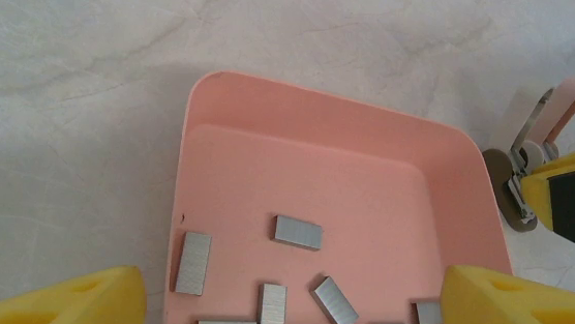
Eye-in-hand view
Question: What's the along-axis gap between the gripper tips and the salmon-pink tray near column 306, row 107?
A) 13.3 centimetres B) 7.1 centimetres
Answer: A

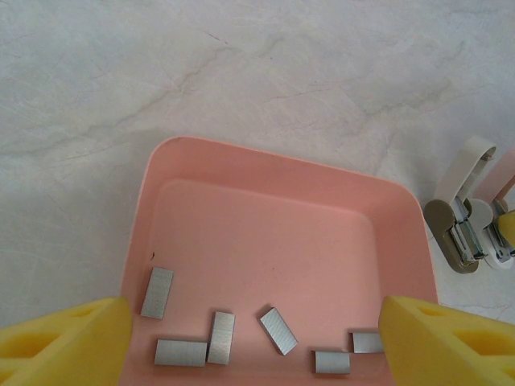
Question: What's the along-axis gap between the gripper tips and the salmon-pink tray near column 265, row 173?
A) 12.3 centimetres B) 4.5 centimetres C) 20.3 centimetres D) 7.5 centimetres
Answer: A

